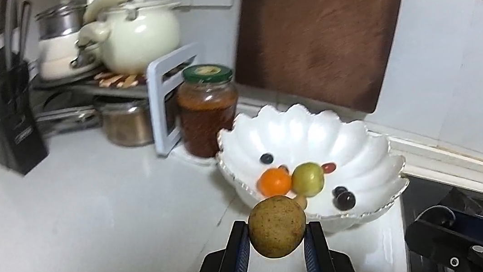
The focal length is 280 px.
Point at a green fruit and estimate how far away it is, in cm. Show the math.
Pixel: (308, 176)
Edges: (308, 162), (308, 197)
Apparent span = 197 - 162 = 35 px
Real span ~ 4.9 cm
Depth = focal length * real span / apparent span = 280 * 4.9 / 35 = 39.2 cm
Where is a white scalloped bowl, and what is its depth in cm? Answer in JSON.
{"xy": [296, 135], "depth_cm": 50.9}
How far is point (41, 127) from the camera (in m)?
0.50
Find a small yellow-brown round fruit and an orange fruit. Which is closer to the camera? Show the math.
Small yellow-brown round fruit: at (278, 219), depth ~ 10.9 cm
Orange fruit: at (275, 182), depth ~ 37.6 cm
Comparison: 10.9 < 37.6
Closer: small yellow-brown round fruit
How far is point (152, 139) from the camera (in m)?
0.48
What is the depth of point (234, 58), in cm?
52.2
